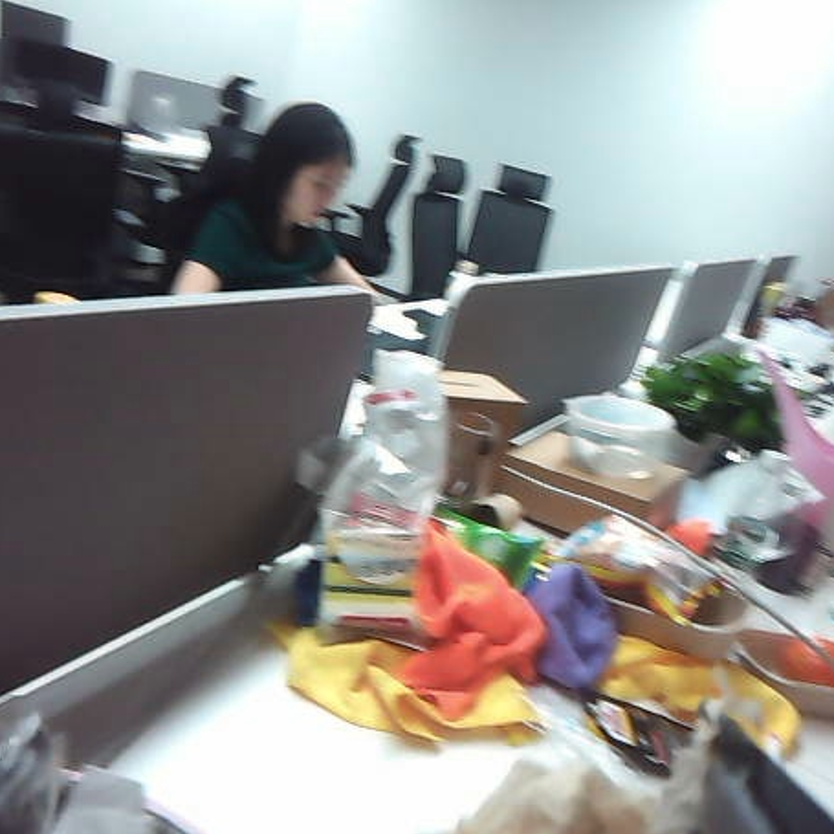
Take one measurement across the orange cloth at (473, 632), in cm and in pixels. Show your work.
Real size ≈ 15.8 cm
Opposite edges: (453, 719), (490, 564)
Apparent size = √((490 − 453)² + (719 − 564)²) = 159 px
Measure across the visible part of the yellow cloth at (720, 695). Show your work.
Real size ≈ 21.0 cm
Opposite edges: (612, 660), (800, 722)
Apparent size = √((800 − 612)² + (722 − 660)²) = 198 px
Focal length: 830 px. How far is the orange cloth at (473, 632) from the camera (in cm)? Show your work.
Distance from the camera = focal length × real size / apparent size = 830 × 15.8 / 159 = 82.5 cm
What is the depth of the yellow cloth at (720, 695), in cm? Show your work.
Distance from the camera = focal length × real size / apparent size = 830 × 21.0 / 198 = 88.0 cm
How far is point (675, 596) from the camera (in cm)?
91.1
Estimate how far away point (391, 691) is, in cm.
77.1
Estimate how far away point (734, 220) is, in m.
4.101
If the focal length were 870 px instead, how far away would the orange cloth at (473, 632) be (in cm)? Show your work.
Distance from the camera = focal length × real size / apparent size = 870 × 15.8 / 159 = 86.5 cm
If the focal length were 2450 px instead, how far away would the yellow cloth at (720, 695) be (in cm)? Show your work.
Distance from the camera = focal length × real size / apparent size = 2450 × 21.0 / 198 = 259.8 cm
